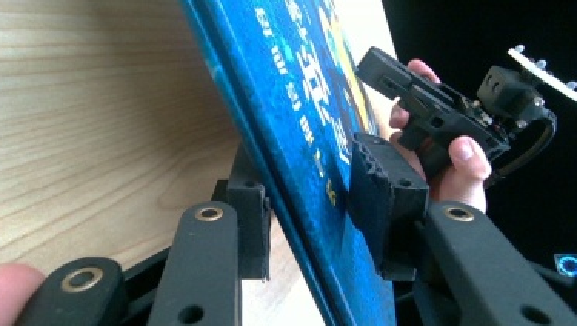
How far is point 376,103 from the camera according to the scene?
0.408 metres

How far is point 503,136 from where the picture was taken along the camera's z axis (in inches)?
10.61

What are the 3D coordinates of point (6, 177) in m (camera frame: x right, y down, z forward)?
(-0.079, 0.004, 0.091)

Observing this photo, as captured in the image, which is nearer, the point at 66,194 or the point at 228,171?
the point at 66,194

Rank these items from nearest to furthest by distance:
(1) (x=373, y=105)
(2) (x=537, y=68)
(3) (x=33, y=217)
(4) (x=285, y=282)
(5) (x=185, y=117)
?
(3) (x=33, y=217), (5) (x=185, y=117), (4) (x=285, y=282), (2) (x=537, y=68), (1) (x=373, y=105)

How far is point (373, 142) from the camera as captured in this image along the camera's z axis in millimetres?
101

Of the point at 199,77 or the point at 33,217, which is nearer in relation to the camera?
the point at 33,217

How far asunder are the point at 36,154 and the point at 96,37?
1.91 inches

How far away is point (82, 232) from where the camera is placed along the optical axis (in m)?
0.105

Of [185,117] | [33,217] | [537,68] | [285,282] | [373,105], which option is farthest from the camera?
[373,105]

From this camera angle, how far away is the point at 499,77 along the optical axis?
0.273 m

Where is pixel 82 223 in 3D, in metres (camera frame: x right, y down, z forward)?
(-0.067, 0.020, 0.106)

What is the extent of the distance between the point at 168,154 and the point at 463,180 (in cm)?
24.5

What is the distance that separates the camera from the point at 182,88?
0.492ft

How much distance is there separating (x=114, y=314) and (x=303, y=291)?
0.162 m

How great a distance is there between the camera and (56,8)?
0.109m

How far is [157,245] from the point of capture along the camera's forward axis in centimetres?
12.7

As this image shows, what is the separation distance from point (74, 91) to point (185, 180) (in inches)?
2.12

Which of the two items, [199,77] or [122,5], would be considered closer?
[122,5]

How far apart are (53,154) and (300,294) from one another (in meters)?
0.150

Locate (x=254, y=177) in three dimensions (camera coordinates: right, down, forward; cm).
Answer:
(-0.8, 0.3, 7.9)

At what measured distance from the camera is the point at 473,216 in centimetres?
7.1
